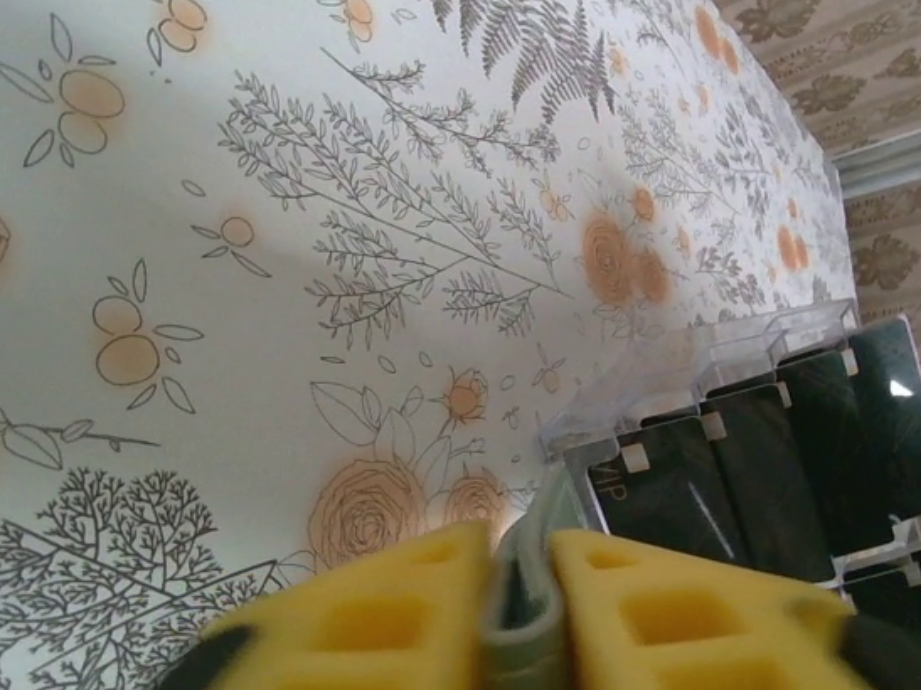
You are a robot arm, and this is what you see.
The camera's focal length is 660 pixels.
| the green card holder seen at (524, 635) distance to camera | 2.7 inches. |
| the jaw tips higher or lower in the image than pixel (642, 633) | Higher. |
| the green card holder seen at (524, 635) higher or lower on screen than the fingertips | Lower. |
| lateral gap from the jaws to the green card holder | Left by 0.1 inches. |
